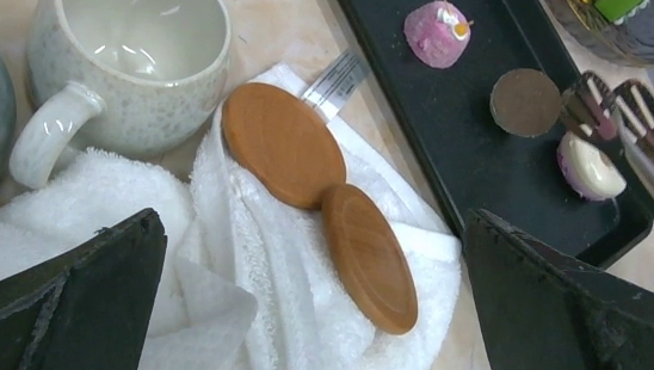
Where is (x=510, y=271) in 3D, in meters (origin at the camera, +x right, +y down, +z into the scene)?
(0.041, 0.019, 0.117)

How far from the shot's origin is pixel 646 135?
354 mm

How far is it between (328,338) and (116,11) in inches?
7.78

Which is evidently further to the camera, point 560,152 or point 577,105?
point 560,152

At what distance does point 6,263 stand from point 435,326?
0.24 metres

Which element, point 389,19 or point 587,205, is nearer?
point 389,19

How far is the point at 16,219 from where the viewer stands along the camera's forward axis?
0.681 ft

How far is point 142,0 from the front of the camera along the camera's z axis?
26.2cm

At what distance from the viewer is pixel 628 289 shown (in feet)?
0.30

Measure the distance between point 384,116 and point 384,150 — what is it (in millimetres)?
29

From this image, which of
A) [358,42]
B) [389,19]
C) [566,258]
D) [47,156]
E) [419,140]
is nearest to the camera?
[566,258]

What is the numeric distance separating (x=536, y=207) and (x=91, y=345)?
0.41 metres

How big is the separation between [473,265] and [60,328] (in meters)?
0.10

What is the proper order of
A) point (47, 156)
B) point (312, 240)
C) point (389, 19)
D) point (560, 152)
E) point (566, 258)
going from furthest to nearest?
point (560, 152)
point (389, 19)
point (312, 240)
point (47, 156)
point (566, 258)

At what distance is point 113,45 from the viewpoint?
28.7cm

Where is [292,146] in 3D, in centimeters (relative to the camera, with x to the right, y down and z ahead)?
(-2.1, -2.4, 31.0)

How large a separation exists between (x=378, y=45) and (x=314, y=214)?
0.19 metres

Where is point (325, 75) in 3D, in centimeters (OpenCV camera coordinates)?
(-0.2, -7.9, 36.9)

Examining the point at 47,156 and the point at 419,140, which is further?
the point at 419,140

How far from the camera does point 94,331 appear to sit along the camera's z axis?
4.00 inches

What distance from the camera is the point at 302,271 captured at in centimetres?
23.4

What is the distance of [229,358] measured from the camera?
18.0cm

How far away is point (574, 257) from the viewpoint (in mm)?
444
